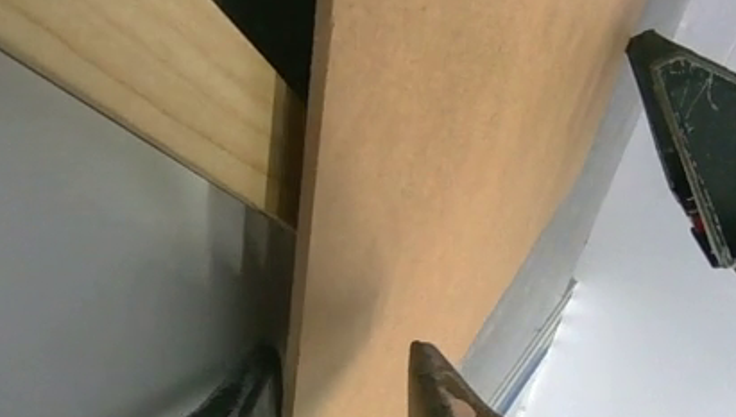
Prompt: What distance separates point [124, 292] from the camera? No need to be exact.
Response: 111 millimeters

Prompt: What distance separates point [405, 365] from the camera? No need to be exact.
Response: 226 millimeters

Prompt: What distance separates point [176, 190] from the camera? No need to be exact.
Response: 112 millimeters

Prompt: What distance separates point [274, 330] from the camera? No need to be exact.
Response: 161 millimeters

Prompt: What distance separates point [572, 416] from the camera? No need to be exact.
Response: 750 millimeters

